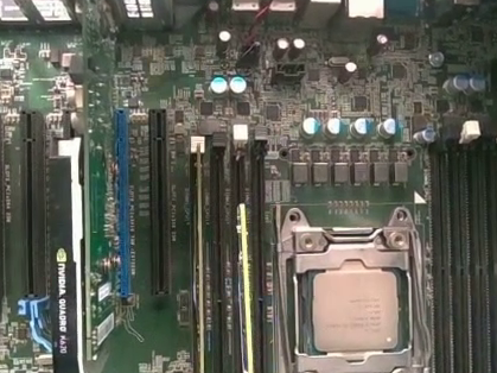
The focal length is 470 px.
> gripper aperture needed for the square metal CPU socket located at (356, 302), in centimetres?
4.4
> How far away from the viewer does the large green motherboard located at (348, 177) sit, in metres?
0.239
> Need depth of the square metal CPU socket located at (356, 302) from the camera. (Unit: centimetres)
23.3
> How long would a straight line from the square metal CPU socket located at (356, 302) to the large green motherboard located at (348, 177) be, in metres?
0.063
